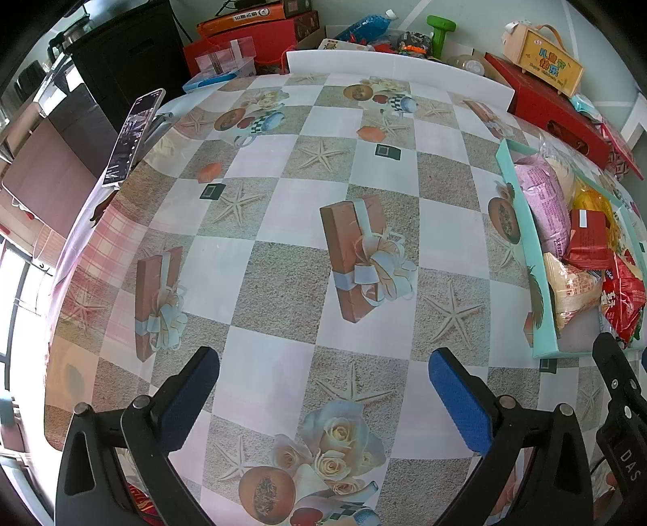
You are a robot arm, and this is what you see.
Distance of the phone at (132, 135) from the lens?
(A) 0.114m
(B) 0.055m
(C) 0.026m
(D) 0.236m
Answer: D
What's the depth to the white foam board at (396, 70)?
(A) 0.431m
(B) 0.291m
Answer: B
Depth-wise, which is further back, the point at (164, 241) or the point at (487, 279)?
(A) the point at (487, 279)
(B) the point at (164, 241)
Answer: B
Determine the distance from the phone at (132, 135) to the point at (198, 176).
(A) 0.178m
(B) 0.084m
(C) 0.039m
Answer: A
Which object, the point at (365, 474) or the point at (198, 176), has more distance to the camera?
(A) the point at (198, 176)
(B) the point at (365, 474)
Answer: A
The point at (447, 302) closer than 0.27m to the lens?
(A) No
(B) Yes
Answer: B
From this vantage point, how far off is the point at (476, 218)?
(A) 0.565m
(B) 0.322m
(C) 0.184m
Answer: C
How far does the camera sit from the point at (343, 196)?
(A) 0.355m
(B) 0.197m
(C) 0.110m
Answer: B
